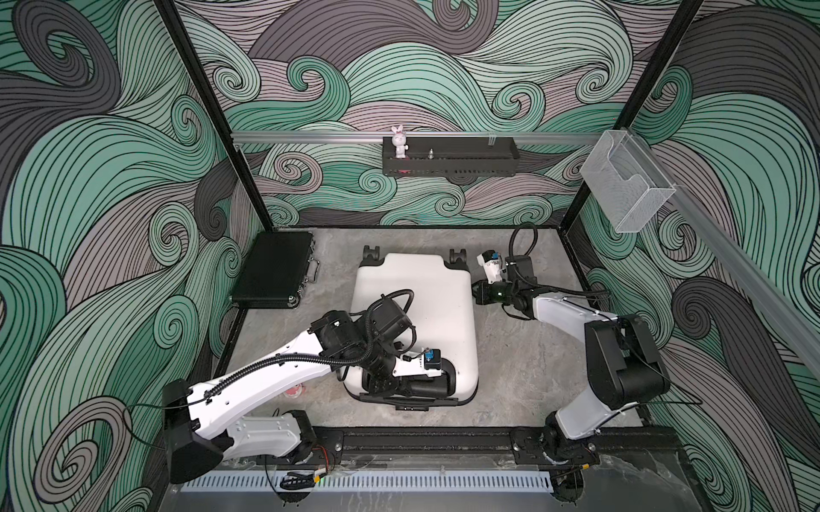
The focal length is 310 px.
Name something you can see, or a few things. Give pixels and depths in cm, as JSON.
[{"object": "black base rail", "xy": [335, 446], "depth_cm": 74.6}, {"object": "white pink bunny figurine", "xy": [399, 138], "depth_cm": 90.2}, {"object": "white slotted cable duct", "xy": [260, 480], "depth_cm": 70.9}]
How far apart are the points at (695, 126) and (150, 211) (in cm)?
126.6
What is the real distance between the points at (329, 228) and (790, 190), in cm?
120.9
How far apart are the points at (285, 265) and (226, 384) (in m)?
0.65
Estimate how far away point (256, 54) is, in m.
0.81
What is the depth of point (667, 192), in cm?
75.3
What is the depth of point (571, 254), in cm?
121.7
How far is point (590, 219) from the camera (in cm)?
112.1
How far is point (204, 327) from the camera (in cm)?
87.9
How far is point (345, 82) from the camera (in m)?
0.86
